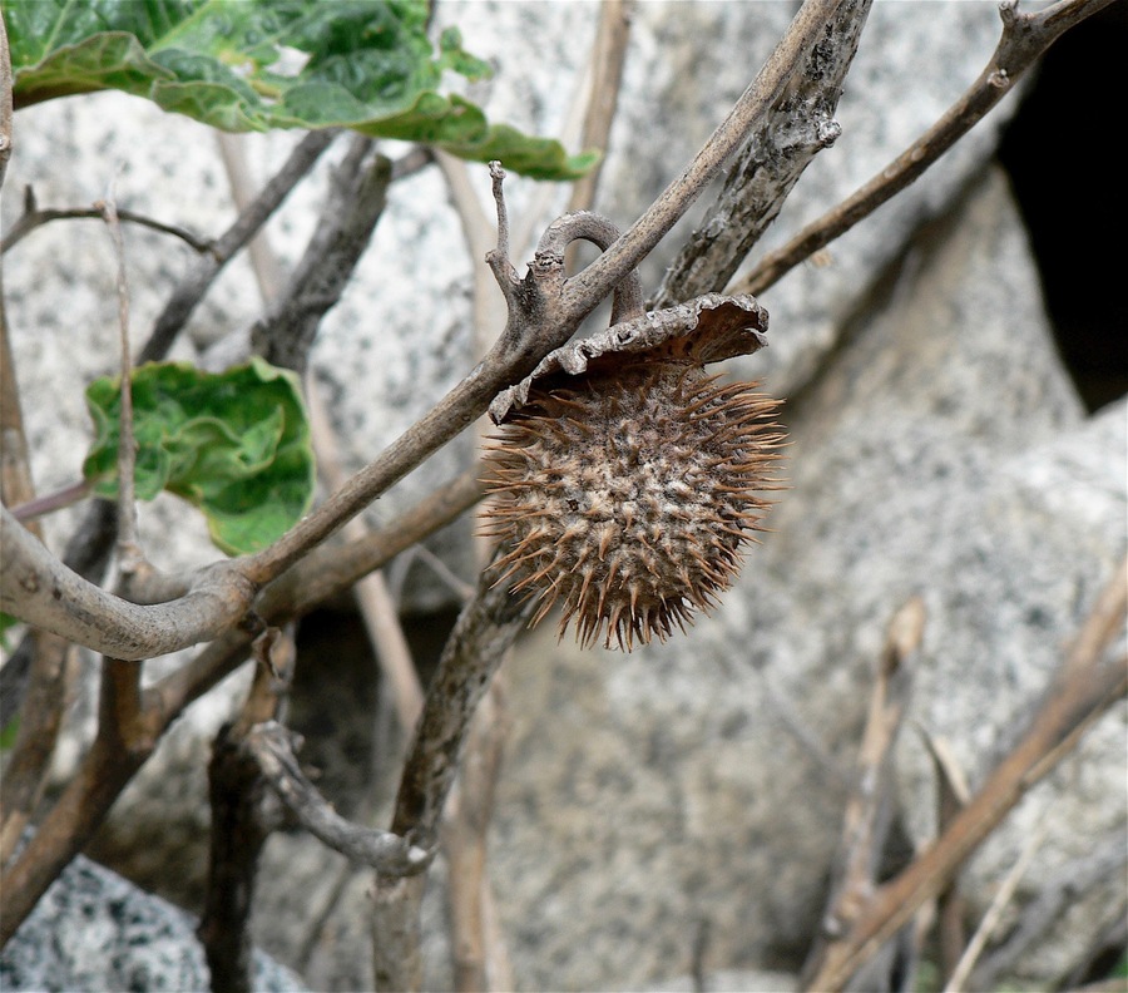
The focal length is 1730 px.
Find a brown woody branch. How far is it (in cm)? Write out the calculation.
Pixel: (323, 814)
Endpoints: (248, 739), (414, 874)
Apparent size = √((414 - 248)² + (874 - 739)²) = 214 px
Actual size ≈ 2.8 cm
Depth = focal length × actual size / apparent size = 1730 × 2.8 / 214 = 22.6 cm
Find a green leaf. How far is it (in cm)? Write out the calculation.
Pixel: (213, 446)
Endpoints: (88, 401), (313, 482)
Apparent size = √((313 - 88)² + (482 - 401)²) = 239 px
Actual size ≈ 3.3 cm
Depth = focal length × actual size / apparent size = 1730 × 3.3 / 239 = 23.9 cm
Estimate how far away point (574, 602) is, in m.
0.197
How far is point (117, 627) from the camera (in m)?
0.172
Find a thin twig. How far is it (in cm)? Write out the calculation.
Pixel: (127, 435)
Endpoints: (112, 191), (127, 582)
Apparent size = √((127 - 112)² + (582 - 191)²) = 391 px
Actual size ≈ 4.8 cm
Depth = focal length × actual size / apparent size = 1730 × 4.8 / 391 = 21.2 cm
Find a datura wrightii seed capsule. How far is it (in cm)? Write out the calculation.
Pixel: (633, 473)
Endpoints: (560, 631), (721, 297)
Apparent size = √((721 - 560)² + (631 - 297)²) = 371 px
Actual size ≈ 4.1 cm
Depth = focal length × actual size / apparent size = 1730 × 4.1 / 371 = 19.1 cm
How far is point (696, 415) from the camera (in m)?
0.194
